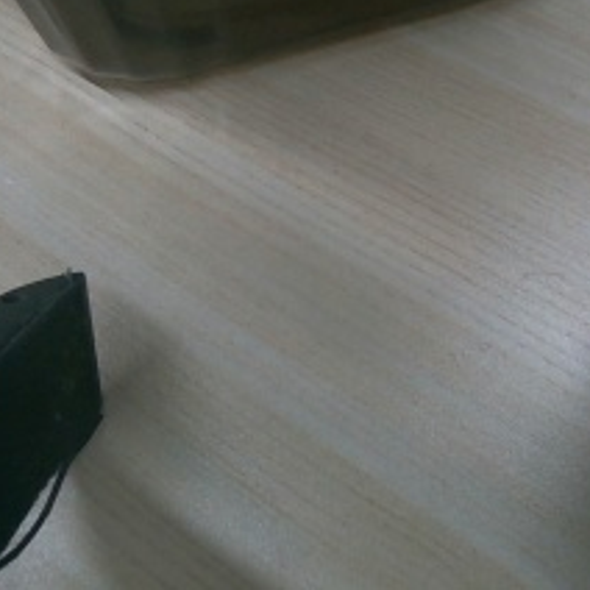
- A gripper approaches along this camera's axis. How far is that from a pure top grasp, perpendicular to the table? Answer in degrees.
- 24 deg
